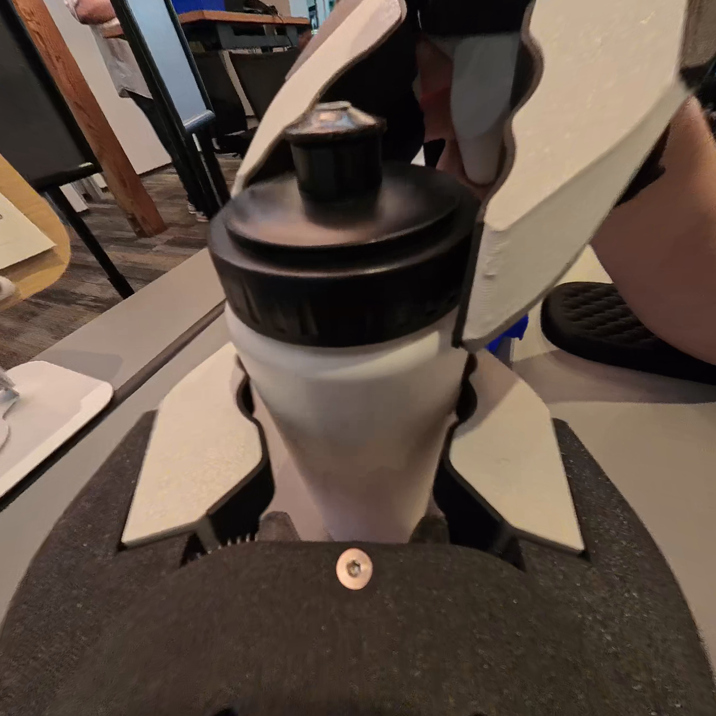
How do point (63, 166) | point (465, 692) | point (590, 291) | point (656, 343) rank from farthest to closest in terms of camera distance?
point (63, 166)
point (590, 291)
point (656, 343)
point (465, 692)

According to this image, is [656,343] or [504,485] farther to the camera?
[656,343]

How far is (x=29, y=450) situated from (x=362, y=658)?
378 mm

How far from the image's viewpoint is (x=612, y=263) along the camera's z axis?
21.5cm

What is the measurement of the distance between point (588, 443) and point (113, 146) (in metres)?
3.199

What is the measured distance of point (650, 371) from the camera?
11.01 inches

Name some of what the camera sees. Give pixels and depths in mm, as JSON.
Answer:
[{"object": "white bottle", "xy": [356, 426], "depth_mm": 78}]

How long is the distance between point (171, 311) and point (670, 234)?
0.512 m

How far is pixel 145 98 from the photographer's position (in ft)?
7.076

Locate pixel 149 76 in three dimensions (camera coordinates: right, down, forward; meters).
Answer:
(-0.408, -0.551, 0.588)

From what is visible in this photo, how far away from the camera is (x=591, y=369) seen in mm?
289

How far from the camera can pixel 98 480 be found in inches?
2.61

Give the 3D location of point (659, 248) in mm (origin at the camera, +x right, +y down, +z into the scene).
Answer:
(191, -69, 190)

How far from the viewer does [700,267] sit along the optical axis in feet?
0.612

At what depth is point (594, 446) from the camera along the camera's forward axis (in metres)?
0.235

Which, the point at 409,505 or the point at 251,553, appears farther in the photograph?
the point at 409,505

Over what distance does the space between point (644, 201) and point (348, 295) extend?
22.2cm

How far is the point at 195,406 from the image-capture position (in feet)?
0.285
